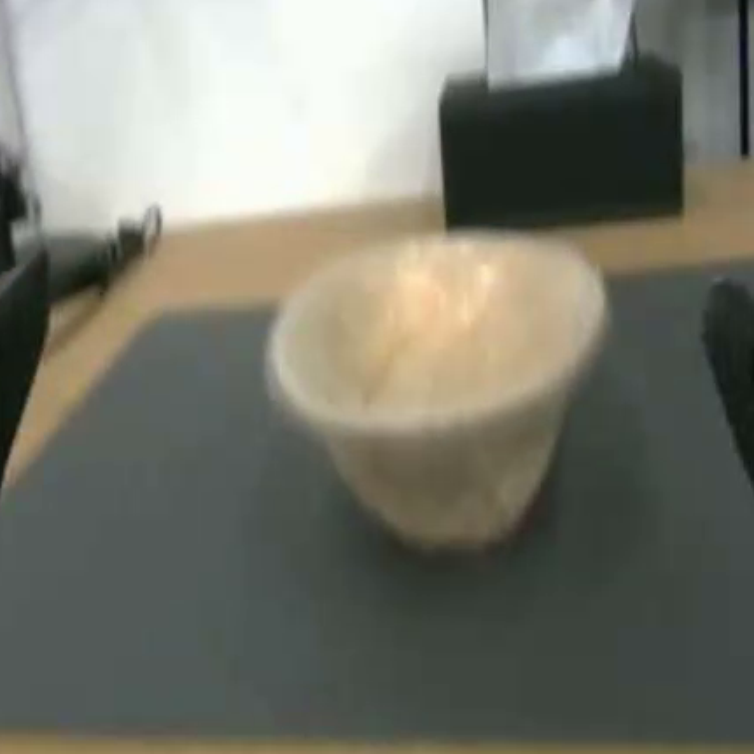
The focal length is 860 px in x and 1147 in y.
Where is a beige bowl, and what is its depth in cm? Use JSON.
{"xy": [429, 356], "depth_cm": 43.6}
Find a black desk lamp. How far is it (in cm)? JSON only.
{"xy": [102, 259], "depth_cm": 78.9}
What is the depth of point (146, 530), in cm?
42.5
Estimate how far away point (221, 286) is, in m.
0.744
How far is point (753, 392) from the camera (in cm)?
11.1
